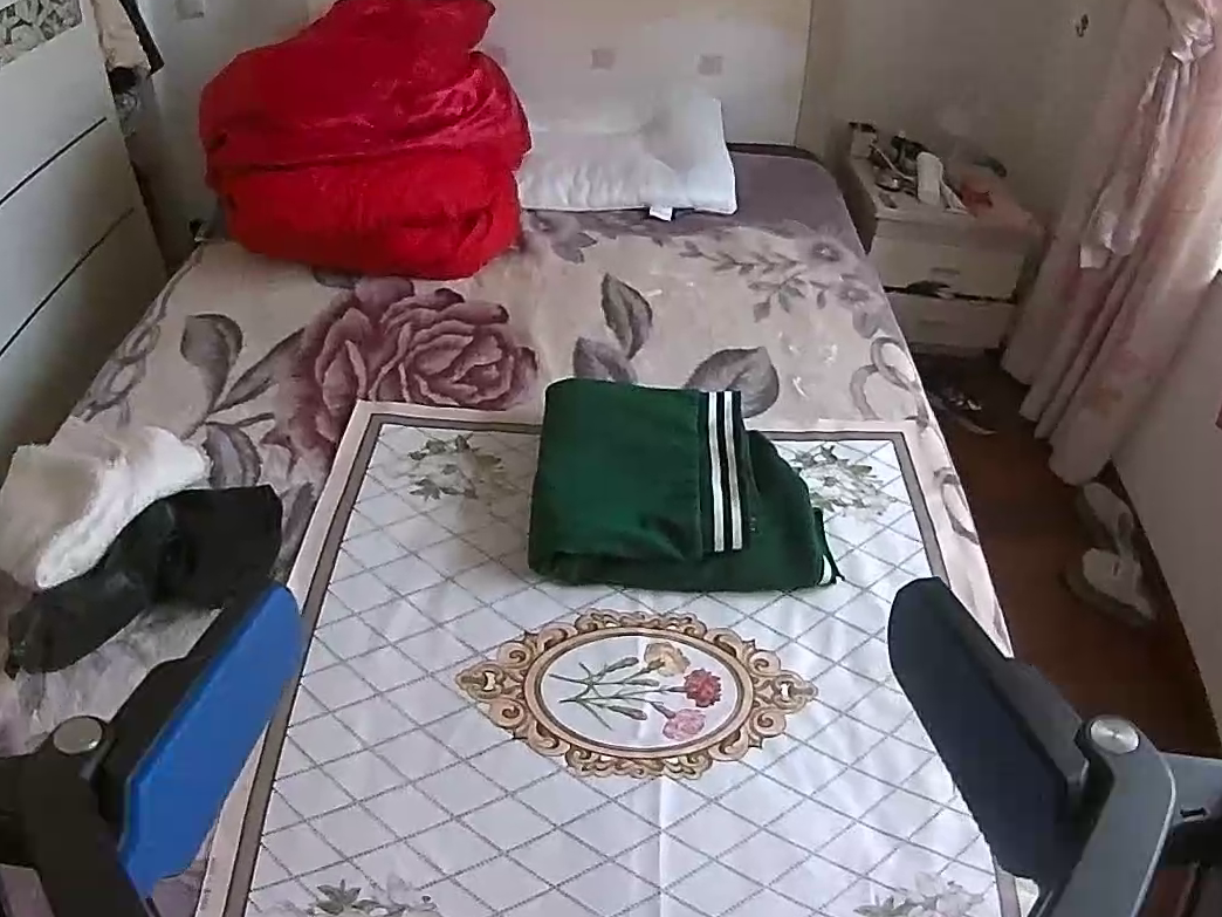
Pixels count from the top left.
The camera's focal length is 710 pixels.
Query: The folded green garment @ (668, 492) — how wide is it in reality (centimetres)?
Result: 35.6 centimetres
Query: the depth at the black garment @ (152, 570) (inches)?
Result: 28.3 inches
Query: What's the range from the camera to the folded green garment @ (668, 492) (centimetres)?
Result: 86.9 centimetres
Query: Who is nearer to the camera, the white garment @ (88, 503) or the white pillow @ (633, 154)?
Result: the white garment
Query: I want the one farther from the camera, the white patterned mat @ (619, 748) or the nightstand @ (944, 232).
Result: the nightstand
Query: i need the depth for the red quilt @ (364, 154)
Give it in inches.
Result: 46.4 inches
